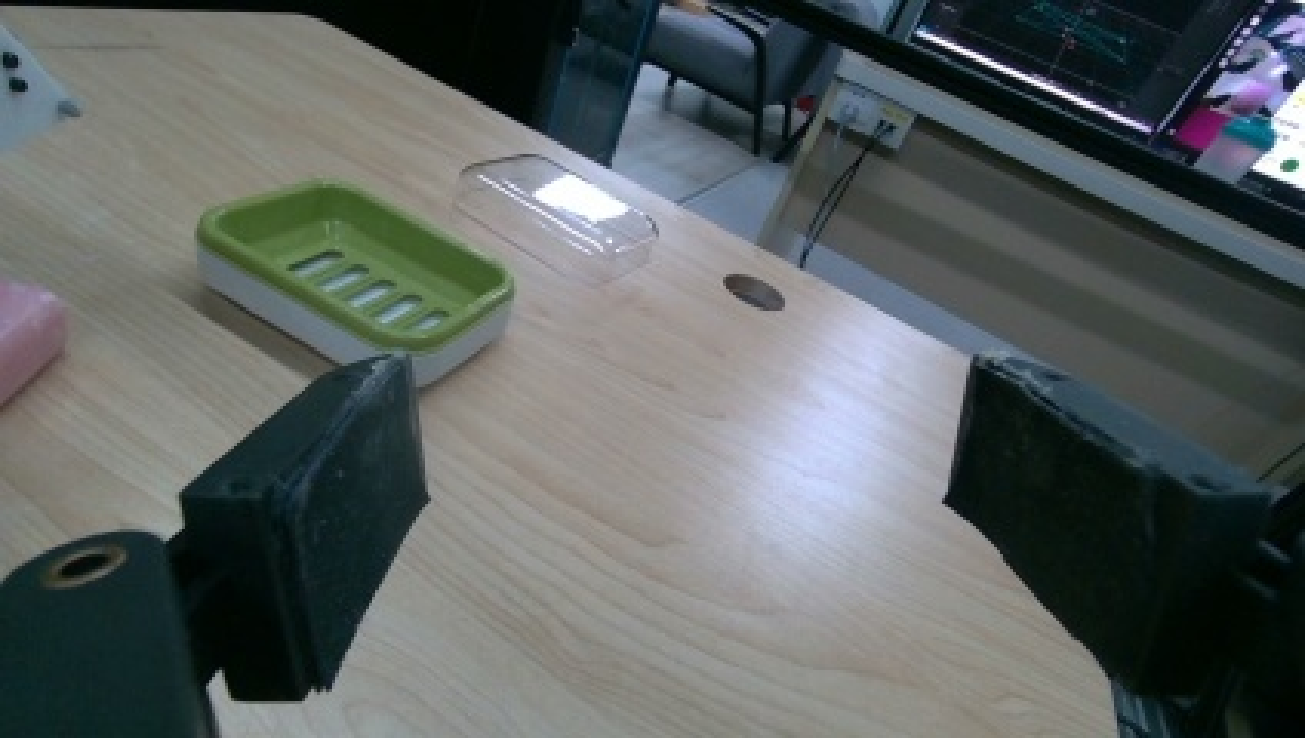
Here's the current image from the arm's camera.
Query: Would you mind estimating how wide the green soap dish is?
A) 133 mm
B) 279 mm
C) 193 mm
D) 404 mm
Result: A
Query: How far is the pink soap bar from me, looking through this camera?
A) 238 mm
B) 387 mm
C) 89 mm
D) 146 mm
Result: A
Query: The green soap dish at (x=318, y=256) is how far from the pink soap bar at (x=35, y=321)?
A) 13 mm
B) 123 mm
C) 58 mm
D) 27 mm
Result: B
